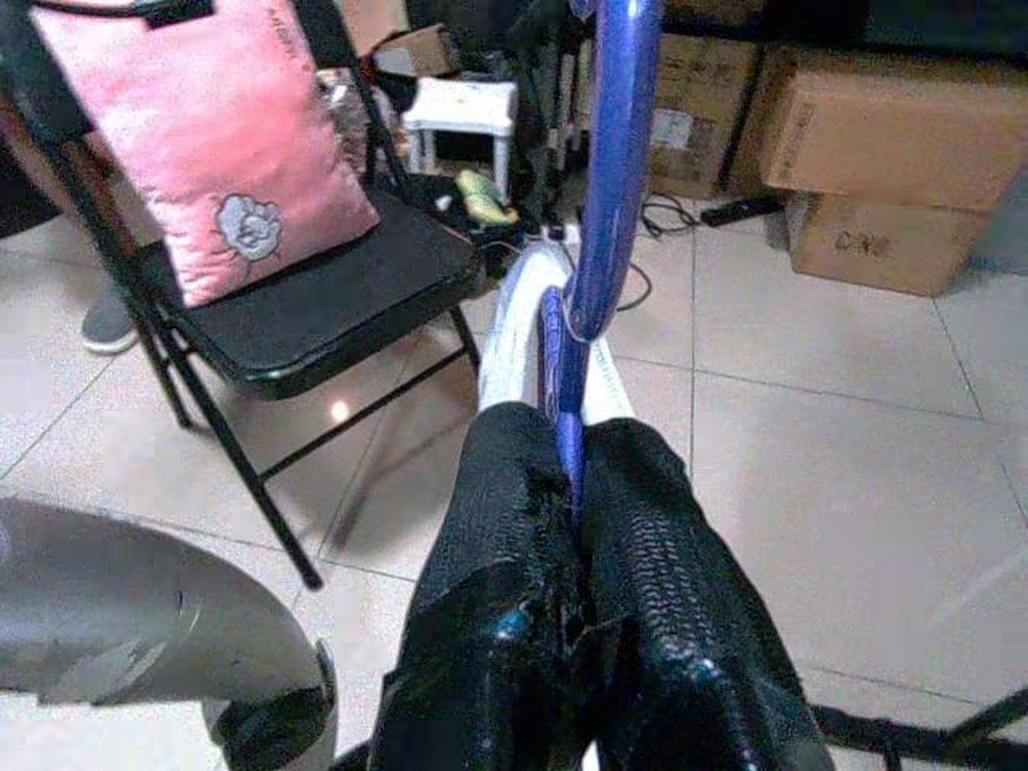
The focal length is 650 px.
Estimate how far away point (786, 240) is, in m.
1.497
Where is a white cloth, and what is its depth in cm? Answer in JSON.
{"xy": [540, 269], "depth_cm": 12.8}
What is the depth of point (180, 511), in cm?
105.6
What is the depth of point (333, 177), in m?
0.881
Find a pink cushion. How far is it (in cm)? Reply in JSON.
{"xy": [209, 111], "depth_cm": 73.6}
